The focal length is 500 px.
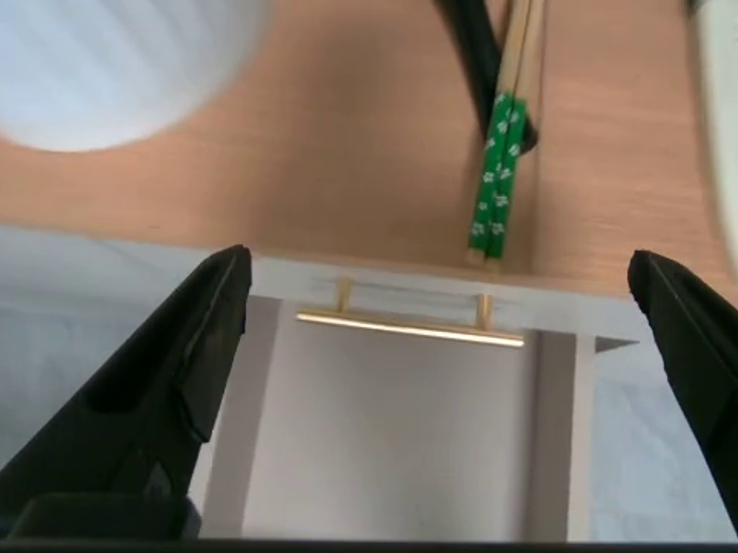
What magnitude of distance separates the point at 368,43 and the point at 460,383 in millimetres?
442

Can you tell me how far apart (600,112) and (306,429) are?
0.49 metres

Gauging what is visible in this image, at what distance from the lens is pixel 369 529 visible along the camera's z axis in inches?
22.91

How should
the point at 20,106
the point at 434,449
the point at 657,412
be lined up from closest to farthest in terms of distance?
the point at 20,106 → the point at 434,449 → the point at 657,412

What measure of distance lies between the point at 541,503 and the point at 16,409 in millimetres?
992

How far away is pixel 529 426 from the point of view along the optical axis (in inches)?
22.82

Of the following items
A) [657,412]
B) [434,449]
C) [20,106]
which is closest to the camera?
[20,106]

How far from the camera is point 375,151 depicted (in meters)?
0.22

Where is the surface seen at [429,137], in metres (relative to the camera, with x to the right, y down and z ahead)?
(0.027, -0.062, 0.222)

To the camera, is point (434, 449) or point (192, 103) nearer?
point (192, 103)

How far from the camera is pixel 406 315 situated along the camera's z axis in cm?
35.0

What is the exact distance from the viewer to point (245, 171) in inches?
8.77

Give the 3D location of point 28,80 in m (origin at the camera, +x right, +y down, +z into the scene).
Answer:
(-0.116, -0.067, 0.180)

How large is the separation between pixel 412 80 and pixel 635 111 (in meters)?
0.10

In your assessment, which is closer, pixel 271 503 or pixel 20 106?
pixel 20 106

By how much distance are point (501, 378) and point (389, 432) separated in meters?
0.15

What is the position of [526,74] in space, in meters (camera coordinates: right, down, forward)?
(0.070, -0.090, 0.218)

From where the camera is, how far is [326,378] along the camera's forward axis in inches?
24.09

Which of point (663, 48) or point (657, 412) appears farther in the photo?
point (657, 412)

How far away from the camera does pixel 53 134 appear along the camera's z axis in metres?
0.21

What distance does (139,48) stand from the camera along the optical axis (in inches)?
7.25

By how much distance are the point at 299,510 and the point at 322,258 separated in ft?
1.56

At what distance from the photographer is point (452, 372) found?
0.60 meters
